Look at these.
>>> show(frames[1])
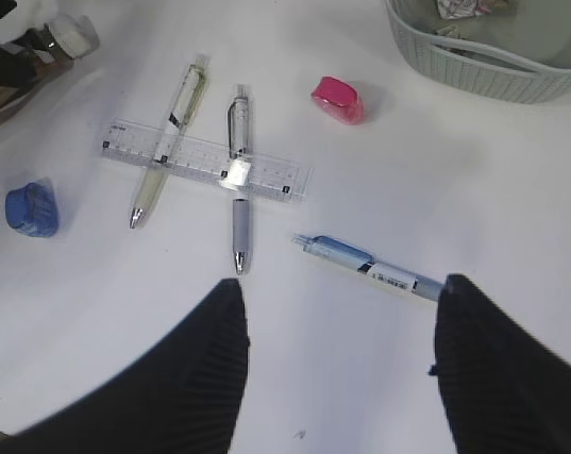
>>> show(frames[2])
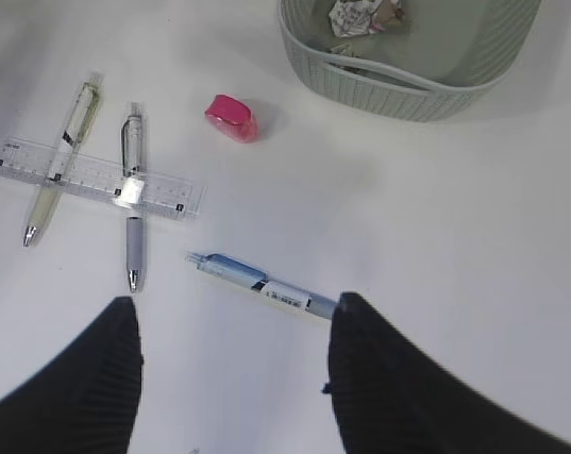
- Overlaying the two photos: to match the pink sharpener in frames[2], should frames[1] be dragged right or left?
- Left
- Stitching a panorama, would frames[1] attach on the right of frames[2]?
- No
